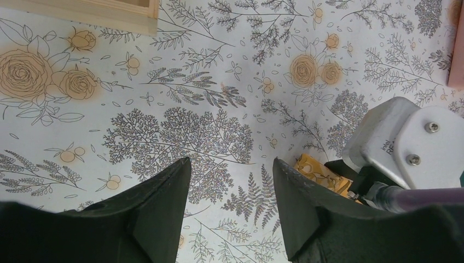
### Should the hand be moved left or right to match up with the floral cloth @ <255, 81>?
Right, no doubt.

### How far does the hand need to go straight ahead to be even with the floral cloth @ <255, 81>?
135 millimetres along the approach axis.

